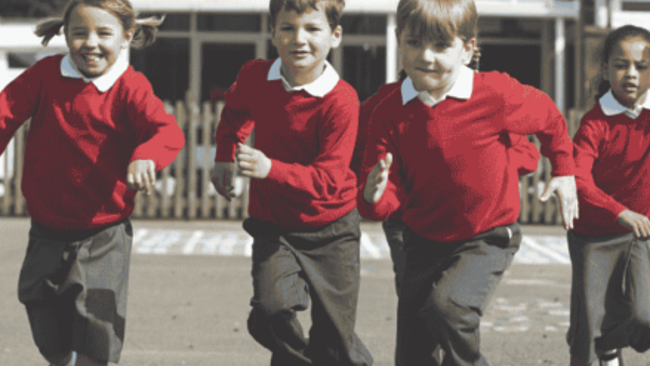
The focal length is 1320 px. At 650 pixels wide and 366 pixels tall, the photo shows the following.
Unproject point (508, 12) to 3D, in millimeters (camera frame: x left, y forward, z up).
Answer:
(-3223, 23592, 2993)

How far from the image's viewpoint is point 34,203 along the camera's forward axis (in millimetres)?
5093

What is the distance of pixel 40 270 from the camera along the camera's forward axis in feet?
16.6

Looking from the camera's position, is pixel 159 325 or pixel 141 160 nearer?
pixel 141 160

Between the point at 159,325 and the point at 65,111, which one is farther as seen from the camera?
the point at 159,325

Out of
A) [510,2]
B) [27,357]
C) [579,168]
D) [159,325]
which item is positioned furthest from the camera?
[510,2]

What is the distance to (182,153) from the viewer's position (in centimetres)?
1959

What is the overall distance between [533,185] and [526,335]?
11698 millimetres

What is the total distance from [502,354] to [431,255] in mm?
3280

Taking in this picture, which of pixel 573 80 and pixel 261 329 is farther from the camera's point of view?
pixel 573 80

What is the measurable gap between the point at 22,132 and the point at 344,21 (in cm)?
779

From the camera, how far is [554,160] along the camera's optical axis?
16.4ft

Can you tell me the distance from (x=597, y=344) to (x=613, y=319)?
0.45 feet

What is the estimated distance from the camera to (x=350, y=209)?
17.0 ft

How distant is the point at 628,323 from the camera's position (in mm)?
6017

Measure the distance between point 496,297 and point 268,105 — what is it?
19.9 ft

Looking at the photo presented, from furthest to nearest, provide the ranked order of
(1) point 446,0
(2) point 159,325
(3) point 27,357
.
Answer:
(2) point 159,325
(3) point 27,357
(1) point 446,0

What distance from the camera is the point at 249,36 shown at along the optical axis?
24951 millimetres

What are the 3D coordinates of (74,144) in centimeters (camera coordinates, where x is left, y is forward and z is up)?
(95, 500, 15)

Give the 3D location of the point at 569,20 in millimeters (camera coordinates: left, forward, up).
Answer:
(-4575, 25220, 3052)

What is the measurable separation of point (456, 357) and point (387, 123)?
88 centimetres

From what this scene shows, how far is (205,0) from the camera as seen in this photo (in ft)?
75.8

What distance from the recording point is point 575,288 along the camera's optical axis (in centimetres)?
608
